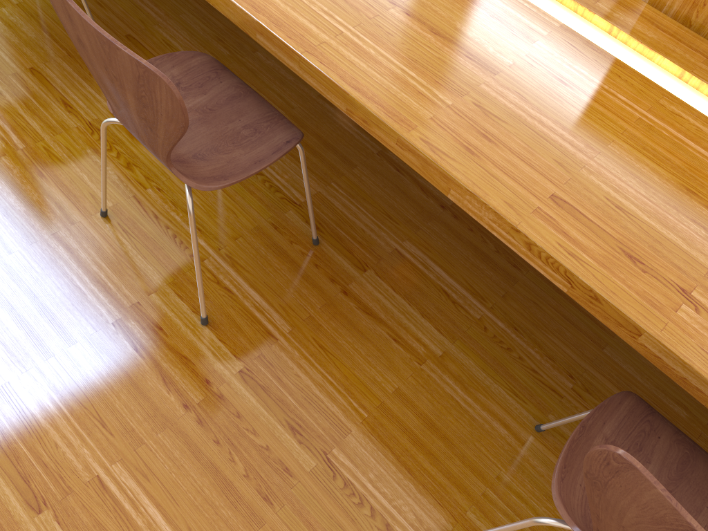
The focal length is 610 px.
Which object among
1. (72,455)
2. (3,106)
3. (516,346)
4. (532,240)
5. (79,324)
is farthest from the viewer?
(3,106)

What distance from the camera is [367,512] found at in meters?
1.26

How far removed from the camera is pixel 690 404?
4.96ft

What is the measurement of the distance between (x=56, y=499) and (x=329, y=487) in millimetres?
535

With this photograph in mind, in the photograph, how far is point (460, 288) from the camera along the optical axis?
1604 mm

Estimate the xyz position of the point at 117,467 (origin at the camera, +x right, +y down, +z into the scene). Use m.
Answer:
(-0.48, 0.41, 1.24)

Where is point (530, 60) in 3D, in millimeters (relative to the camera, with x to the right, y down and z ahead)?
(342, -396, 1186)

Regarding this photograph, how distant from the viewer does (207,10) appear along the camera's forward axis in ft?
6.86

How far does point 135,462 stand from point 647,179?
1115 mm

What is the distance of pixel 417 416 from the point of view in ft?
4.57

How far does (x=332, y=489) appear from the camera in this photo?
1.28 m

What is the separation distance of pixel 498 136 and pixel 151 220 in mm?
944

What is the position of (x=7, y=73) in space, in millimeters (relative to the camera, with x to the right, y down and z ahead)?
(-1013, -562, 1796)

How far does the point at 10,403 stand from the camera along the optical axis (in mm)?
1281

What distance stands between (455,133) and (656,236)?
0.36 m

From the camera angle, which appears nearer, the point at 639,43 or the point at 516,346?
the point at 639,43

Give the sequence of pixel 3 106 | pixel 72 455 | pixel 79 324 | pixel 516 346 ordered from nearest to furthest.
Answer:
pixel 72 455, pixel 79 324, pixel 516 346, pixel 3 106

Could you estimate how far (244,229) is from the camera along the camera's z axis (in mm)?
1610

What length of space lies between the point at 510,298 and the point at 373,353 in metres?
0.41

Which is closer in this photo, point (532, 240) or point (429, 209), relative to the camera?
point (532, 240)

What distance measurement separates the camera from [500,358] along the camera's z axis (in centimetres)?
151

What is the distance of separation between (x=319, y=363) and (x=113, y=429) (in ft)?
1.52

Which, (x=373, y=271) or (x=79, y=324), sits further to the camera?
(x=373, y=271)
